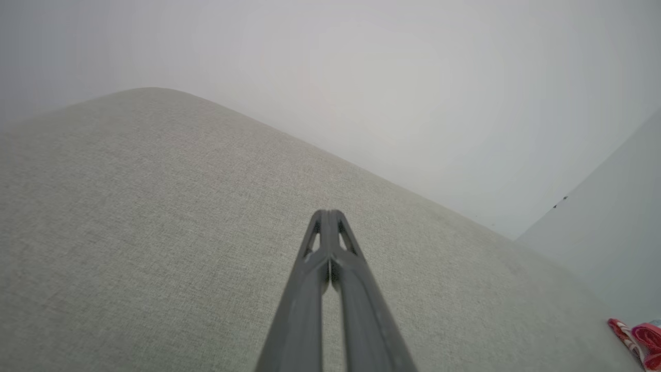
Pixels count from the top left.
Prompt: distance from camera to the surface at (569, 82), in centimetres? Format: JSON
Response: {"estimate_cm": 56.7}

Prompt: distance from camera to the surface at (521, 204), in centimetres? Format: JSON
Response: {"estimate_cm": 74.0}

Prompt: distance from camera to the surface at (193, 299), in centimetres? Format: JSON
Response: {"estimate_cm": 18.4}

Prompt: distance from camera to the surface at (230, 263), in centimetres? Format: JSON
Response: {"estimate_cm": 21.6}

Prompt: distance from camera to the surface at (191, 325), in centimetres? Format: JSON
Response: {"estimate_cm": 17.2}

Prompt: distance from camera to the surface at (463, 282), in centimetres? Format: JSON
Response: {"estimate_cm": 31.8}

